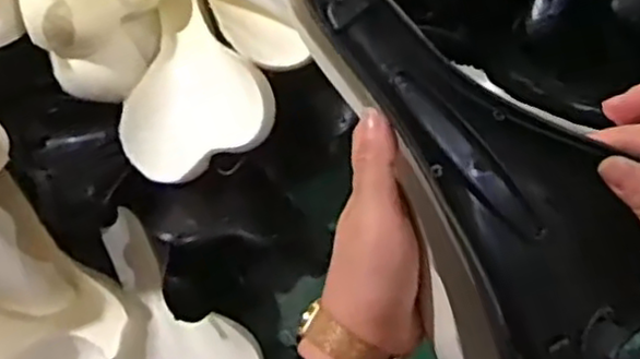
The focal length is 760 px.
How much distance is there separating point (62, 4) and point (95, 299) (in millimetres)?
315

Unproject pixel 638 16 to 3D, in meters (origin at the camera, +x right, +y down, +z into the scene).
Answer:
(0.339, -0.173, 0.784)

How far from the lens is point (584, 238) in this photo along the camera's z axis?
0.392 metres

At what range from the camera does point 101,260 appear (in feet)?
2.788

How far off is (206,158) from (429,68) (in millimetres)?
420

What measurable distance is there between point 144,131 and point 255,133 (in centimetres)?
12.2

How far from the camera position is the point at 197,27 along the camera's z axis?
837 millimetres

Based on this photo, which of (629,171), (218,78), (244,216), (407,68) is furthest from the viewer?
(244,216)

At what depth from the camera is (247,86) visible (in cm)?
75.4

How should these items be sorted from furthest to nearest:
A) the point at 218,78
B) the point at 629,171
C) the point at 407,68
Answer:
the point at 218,78, the point at 407,68, the point at 629,171

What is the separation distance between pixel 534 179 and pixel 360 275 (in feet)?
0.351

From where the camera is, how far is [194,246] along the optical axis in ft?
2.589

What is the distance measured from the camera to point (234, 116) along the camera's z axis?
0.750 meters

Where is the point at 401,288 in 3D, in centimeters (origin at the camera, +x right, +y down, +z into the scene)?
(4.0, 5.3, 37.2)

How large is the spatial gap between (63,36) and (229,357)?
1.203 ft

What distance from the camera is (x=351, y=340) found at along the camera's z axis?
375 millimetres

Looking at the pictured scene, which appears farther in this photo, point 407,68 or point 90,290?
point 90,290

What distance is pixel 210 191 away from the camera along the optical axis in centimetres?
83.3

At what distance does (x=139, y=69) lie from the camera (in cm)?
83.8

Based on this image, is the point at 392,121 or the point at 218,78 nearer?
the point at 392,121

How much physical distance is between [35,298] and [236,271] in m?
0.208

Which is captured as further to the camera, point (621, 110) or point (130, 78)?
point (130, 78)

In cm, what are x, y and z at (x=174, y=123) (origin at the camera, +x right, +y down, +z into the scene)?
(-14.7, -5.7, 78.1)
